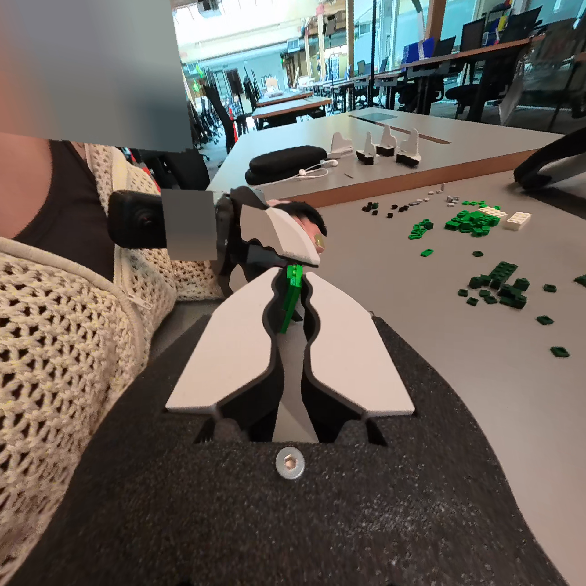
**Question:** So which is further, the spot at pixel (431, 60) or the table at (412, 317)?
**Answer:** the spot at pixel (431, 60)

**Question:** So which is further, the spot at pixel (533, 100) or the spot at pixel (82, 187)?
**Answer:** the spot at pixel (533, 100)

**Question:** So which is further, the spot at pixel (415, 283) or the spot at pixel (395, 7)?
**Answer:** the spot at pixel (395, 7)

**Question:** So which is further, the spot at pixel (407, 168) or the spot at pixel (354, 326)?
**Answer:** the spot at pixel (407, 168)

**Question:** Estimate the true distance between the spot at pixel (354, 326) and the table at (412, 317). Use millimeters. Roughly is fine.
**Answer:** approx. 182 mm

